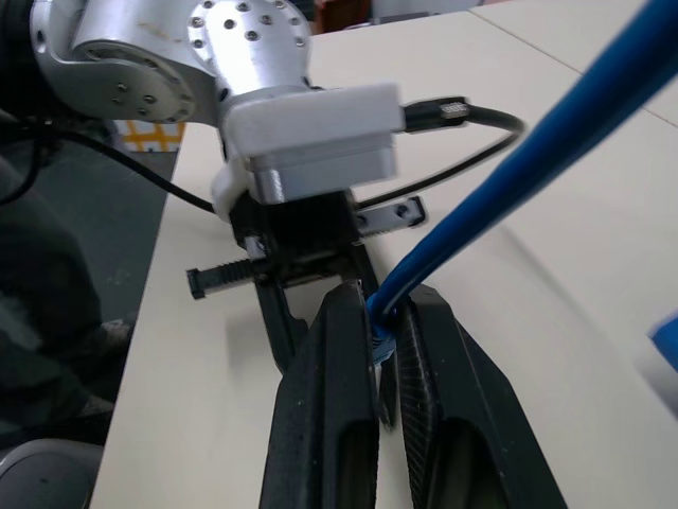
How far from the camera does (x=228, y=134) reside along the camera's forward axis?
110mm

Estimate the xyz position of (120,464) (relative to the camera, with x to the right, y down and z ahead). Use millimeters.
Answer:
(-90, 89, 174)

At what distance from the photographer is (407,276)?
7.4 cm

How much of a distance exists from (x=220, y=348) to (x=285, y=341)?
60mm

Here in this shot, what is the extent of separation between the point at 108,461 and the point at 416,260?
17.5 centimetres

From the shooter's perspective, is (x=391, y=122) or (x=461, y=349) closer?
(x=461, y=349)

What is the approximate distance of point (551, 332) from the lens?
0.201 metres

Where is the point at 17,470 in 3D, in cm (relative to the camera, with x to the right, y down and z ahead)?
(-20.3, 13.8, 26.5)

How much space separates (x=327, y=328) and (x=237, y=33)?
148mm

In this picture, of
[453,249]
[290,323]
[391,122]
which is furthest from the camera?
[290,323]

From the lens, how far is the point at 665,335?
0.499ft

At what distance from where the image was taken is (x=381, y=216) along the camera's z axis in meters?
0.176

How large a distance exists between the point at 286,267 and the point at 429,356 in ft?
0.342

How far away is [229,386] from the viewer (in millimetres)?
195

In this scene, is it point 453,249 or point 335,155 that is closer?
point 453,249

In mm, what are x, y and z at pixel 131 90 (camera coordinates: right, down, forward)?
(-90, -74, 185)

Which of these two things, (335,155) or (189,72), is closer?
(335,155)

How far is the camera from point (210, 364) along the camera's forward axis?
20.5 centimetres

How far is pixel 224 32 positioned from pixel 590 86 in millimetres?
164

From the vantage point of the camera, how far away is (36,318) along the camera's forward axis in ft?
2.658

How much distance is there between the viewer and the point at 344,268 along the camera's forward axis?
18.2cm

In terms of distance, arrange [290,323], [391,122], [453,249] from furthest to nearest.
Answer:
[290,323] > [391,122] > [453,249]

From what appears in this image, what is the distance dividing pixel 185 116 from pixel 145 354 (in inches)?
4.79
